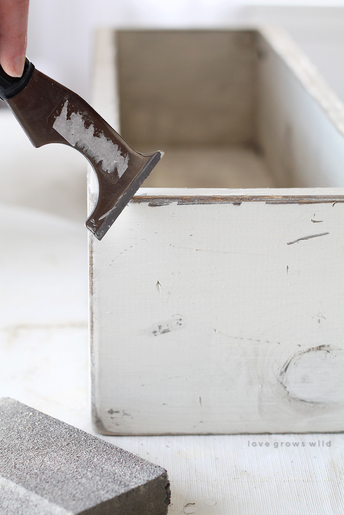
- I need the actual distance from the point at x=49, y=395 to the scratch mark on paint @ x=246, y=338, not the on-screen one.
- Around 135 millimeters
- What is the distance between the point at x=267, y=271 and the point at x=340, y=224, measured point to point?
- Around 48 millimeters
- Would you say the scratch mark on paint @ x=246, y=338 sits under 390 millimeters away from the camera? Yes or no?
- No
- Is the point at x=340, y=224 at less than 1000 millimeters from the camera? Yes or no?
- Yes
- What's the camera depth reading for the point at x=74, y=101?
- Around 465 millimeters
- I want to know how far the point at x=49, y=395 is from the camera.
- Around 554 millimeters
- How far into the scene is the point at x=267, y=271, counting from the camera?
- Around 493 millimeters
